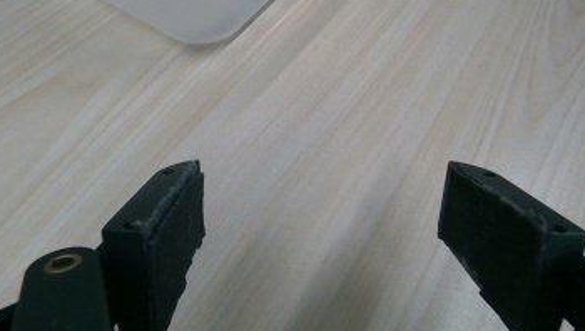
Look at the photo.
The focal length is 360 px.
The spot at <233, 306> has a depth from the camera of 123mm.
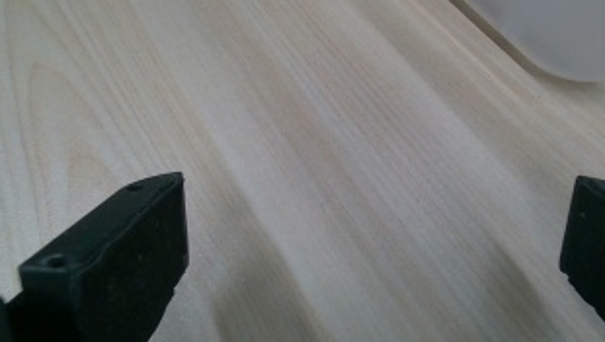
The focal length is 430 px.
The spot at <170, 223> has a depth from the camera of 79mm.
